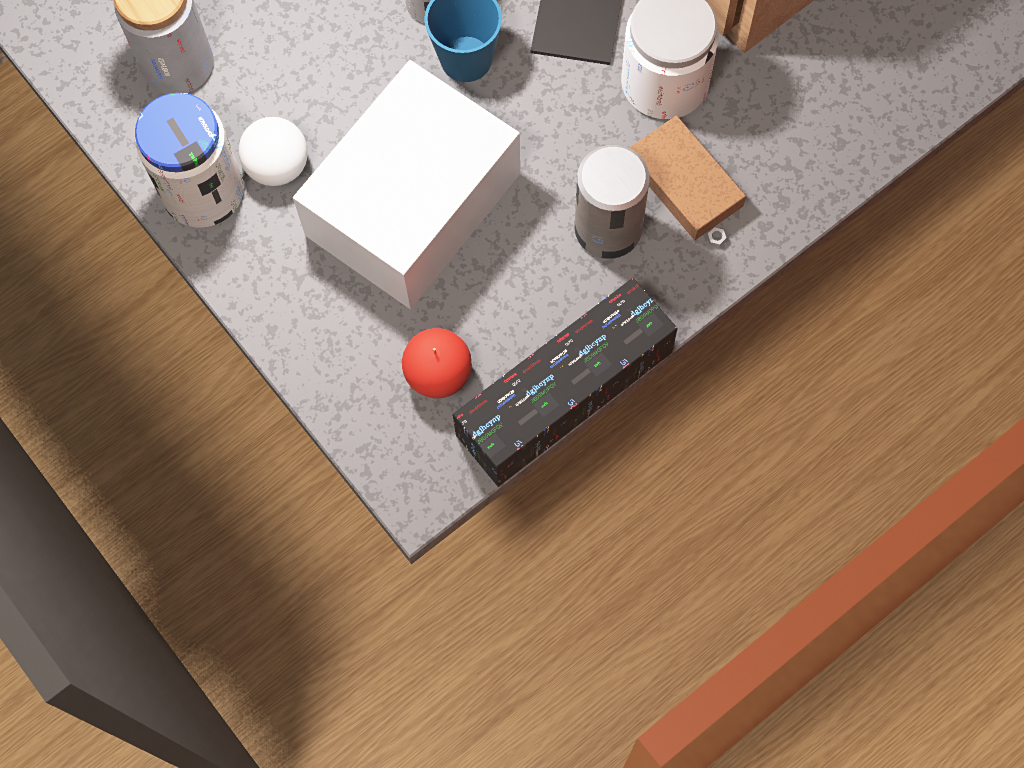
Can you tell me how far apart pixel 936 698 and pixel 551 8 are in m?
1.023

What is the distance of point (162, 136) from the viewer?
1.546 m

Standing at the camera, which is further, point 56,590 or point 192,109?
point 192,109

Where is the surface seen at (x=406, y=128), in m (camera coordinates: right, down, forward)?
(-0.099, -0.240, 1.597)

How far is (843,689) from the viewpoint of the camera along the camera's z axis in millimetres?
2166

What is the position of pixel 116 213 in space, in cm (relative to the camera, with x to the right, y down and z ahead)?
(-55.5, -23.9, 238.7)

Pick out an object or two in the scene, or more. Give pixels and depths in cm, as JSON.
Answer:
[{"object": "cup", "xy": [464, 33], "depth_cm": 172.0}, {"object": "box", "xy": [409, 183], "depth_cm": 157.9}]

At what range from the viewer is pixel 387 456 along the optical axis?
62.66 inches

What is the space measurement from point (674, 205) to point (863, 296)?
765 millimetres

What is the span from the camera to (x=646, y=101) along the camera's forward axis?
1.667 m

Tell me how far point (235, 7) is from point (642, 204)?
0.496 meters

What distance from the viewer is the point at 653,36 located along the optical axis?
1596 mm

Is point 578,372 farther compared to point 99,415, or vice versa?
point 99,415

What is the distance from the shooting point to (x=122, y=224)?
93.74 inches

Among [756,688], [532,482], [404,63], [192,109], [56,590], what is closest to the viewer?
[756,688]

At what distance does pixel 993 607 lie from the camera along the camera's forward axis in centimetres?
219.6

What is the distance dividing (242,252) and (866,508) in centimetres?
97.8

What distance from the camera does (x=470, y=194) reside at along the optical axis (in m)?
1.579
